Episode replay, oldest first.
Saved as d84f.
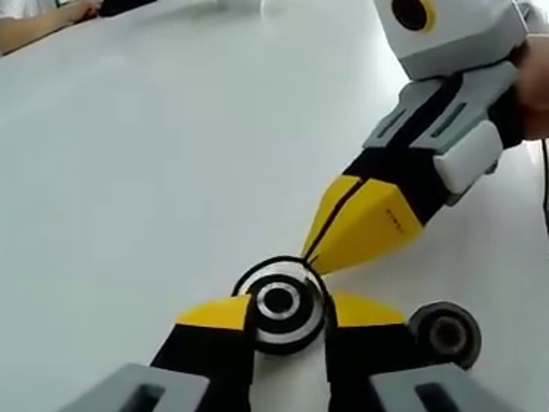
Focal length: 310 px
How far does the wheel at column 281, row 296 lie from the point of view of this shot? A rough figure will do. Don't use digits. one hundred thirty-three millimetres
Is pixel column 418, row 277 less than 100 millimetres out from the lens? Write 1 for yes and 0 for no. 0
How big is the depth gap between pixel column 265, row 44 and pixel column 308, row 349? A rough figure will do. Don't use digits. three hundred two millimetres
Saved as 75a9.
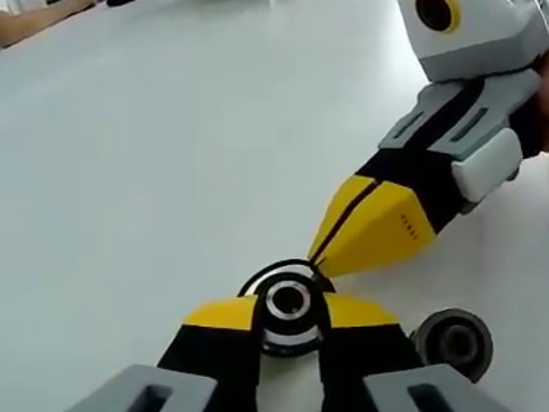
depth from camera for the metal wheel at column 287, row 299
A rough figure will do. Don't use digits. one hundred thirty-five millimetres
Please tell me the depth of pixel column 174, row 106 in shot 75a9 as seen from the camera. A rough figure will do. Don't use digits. two hundred eighty-two millimetres
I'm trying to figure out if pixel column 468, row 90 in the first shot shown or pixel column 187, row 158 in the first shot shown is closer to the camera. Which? pixel column 468, row 90 in the first shot shown
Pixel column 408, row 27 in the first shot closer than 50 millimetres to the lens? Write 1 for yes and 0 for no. 0
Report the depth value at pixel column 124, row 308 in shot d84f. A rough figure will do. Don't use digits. one hundred fifty-four millimetres
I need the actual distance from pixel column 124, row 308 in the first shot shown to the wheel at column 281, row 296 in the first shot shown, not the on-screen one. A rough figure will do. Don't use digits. ninety-one millimetres
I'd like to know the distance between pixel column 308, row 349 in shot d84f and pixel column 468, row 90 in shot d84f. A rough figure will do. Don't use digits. one hundred forty-eight millimetres
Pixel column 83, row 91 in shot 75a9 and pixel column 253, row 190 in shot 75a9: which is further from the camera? pixel column 83, row 91 in shot 75a9
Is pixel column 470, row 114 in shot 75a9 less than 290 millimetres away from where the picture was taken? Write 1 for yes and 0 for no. 1
